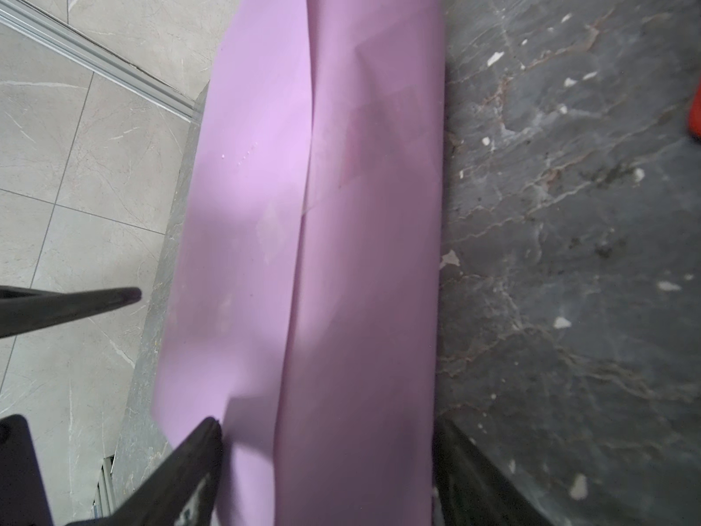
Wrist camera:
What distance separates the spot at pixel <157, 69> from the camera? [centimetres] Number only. 58.3
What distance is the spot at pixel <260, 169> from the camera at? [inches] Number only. 4.2
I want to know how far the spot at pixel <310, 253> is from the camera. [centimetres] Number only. 8.3
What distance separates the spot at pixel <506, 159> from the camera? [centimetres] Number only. 12.8
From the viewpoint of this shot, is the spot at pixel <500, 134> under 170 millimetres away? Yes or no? yes
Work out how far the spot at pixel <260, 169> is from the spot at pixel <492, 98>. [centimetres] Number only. 10.8
